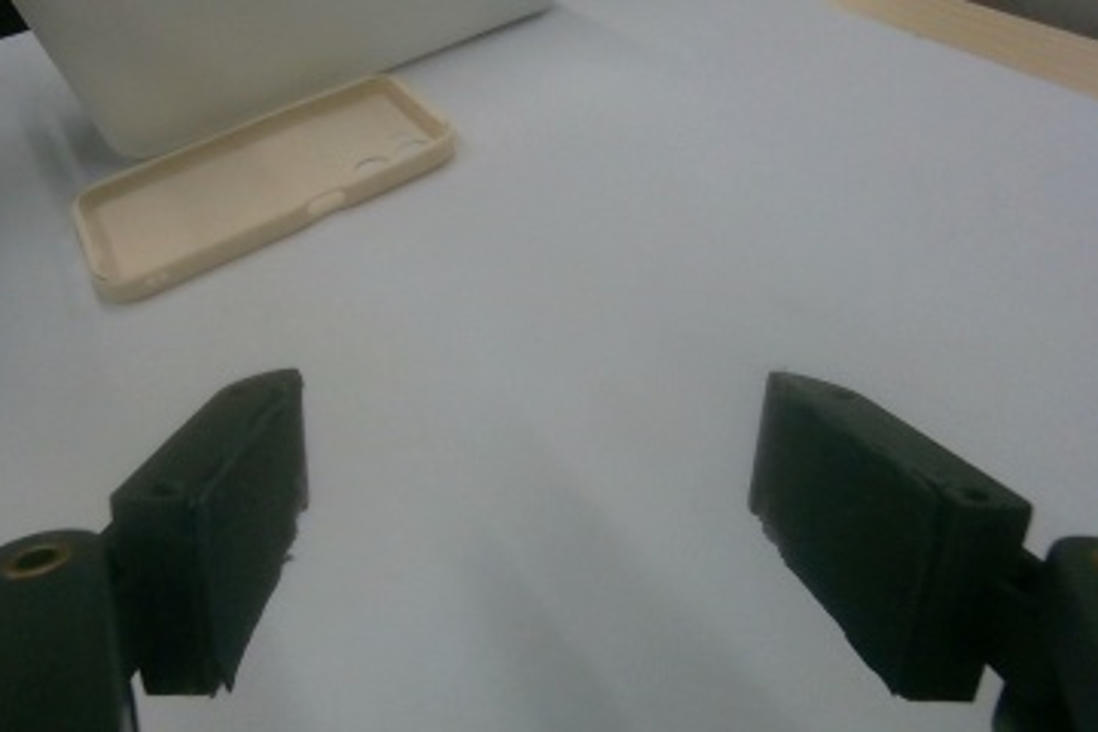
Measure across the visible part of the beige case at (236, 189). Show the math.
True size ≈ 16.7 cm
Endpoints: (85, 256), (426, 107)
Size in the image = √((426 − 85)² + (256 − 107)²) = 372 px
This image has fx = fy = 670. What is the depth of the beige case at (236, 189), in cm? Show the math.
Distance from the camera = focal length × true size / size in the image = 670 × 16.7 / 372 = 30.1 cm
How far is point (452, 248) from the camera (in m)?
0.27
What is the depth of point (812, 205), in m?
0.26
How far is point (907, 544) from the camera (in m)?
0.07
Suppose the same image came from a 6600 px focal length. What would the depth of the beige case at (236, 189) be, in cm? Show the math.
Distance from the camera = focal length × true size / size in the image = 6600 × 16.7 / 372 = 296.3 cm
